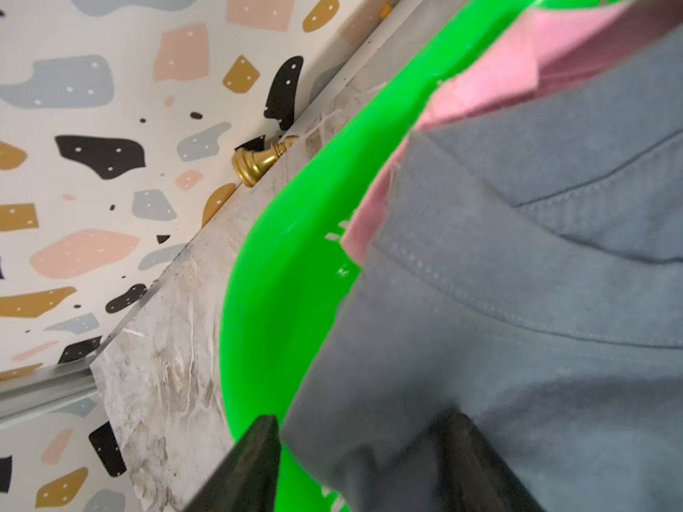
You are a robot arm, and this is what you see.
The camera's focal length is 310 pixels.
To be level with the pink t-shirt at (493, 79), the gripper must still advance 0.03 meters.
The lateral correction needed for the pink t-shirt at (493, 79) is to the right.
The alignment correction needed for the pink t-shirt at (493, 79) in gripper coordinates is 0.03 meters right and 0.09 meters up.
